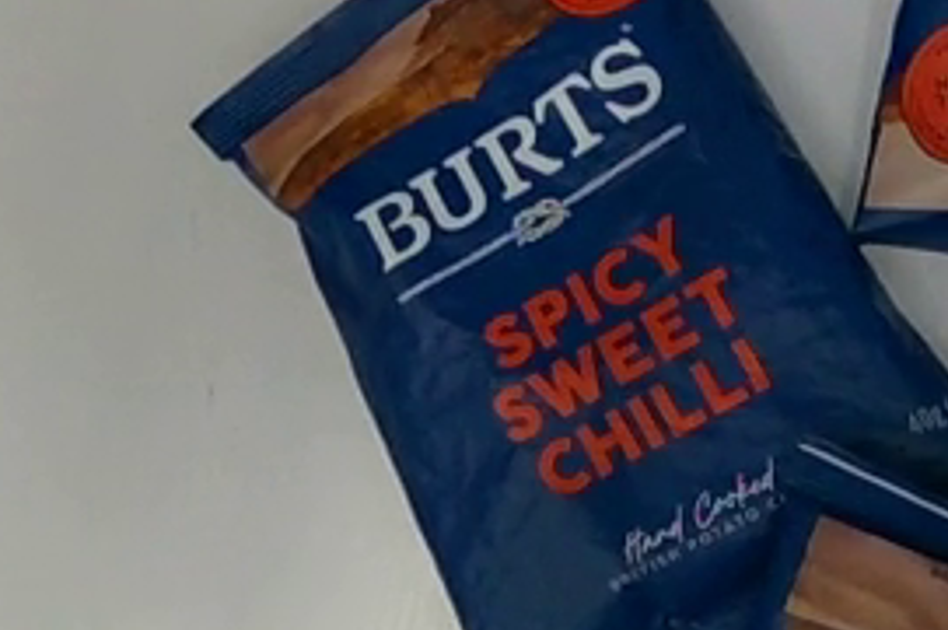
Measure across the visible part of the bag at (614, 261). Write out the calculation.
Physical size ~ 11.7 cm
Edges: (371, 406), (796, 155)
Apparent size = sqrt((796 - 371)**2 + (406 - 155)**2) = 494 px
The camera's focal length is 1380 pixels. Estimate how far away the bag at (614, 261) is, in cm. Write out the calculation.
Depth = focal length * physical size / apparent size = 1380 * 11.7 / 494 = 32.7 cm
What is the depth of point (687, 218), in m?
0.312
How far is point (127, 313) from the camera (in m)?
0.414
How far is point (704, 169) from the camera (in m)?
0.311
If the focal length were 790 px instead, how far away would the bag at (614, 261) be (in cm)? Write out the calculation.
Depth = focal length * physical size / apparent size = 790 * 11.7 / 494 = 18.7 cm
